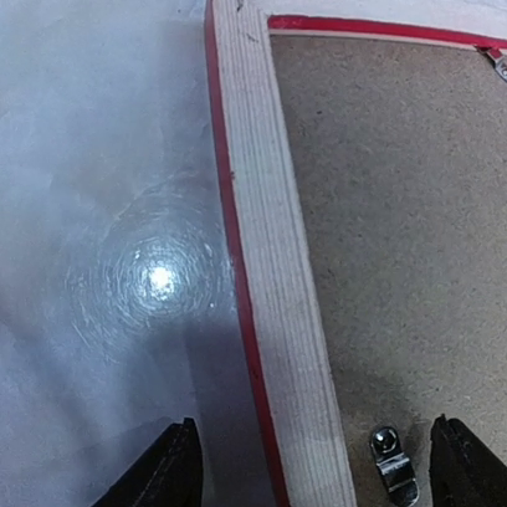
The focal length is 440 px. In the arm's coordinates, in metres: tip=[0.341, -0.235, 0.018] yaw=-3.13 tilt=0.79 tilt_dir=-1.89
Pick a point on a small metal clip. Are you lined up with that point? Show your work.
Small metal clip: pixel (398, 475)
Spot straight below the gripper: (314, 444)
Gap right in the image ≈ 0.022 m
Gap up in the image ≈ -0.010 m
Image right, in the arm's axes = (cos(yaw), sin(yaw)) = (cos(-3.13), sin(-3.13)) = (-1.000, -0.012)
Image up, in the arm's axes = (-sin(yaw), cos(yaw)) = (0.012, -1.000)
Move = gap right × image right + gap up × image up = 0.022 × (-1.000, -0.012) + (-0.010) × (0.012, -1.000) = (-0.022, 0.010) m
Goal = tip + move = (0.341, -0.235) + (-0.022, 0.010) = (0.319, -0.225) m
Distance to move = √((-0.022)² + 0.010²) = 0.024 m
Lined up (within 0.02 m)? 0.024 ≥ 0.02, so no
